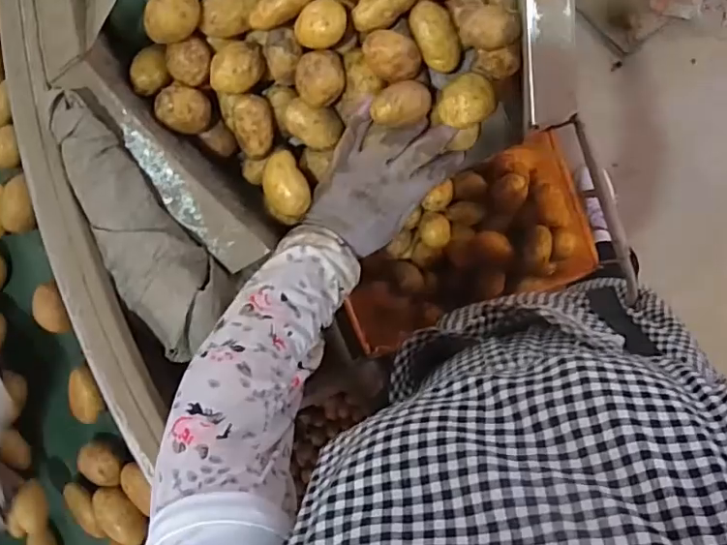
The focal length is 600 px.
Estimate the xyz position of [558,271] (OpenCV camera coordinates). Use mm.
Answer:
(262, 0, 773)

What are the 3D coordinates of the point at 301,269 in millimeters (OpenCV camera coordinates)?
(-53, -2, 504)

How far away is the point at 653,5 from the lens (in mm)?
1162

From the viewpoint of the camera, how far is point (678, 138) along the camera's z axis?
1236 millimetres

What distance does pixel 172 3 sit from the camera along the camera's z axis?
0.463m

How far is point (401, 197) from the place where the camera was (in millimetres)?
543

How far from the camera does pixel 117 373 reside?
46.0 centimetres

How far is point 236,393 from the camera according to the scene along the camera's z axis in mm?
397

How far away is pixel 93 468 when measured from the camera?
1.623 ft

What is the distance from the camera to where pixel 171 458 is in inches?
13.91

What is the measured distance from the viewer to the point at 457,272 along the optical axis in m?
0.824
